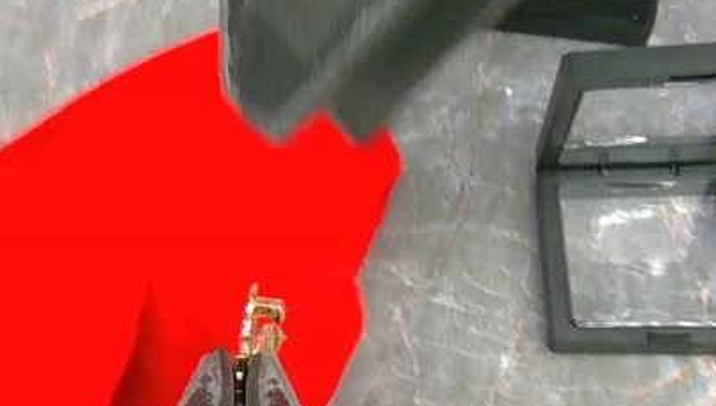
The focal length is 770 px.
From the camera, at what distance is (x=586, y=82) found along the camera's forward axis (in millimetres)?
236

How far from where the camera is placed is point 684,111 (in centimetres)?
31.5

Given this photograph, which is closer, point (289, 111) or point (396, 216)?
point (289, 111)

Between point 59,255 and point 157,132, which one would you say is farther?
point 157,132

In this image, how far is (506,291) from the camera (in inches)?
10.89

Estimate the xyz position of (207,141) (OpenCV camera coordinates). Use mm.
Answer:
(-64, -26, 321)

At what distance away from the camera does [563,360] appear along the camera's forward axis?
260mm

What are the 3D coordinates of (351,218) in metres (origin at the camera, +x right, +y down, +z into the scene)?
(-0.003, 0.006, 0.288)

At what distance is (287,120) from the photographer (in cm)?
10.8

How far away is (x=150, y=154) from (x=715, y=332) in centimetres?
21.7

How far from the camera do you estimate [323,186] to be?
0.994 ft

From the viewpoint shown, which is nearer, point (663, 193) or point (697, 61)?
point (697, 61)

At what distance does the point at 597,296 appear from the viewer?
0.27 meters

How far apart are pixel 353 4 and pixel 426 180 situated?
0.21 metres

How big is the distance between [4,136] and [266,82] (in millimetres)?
283

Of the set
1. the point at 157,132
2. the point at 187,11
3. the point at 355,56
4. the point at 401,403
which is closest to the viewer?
the point at 355,56

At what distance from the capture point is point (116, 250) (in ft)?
0.97

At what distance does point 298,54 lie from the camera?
106 millimetres

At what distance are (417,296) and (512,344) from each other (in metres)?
0.04

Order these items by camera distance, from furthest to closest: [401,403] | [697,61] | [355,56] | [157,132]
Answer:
[157,132], [401,403], [697,61], [355,56]

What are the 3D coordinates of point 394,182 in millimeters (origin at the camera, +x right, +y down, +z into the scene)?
(13, -7, 306)

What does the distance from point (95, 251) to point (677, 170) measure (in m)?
0.22
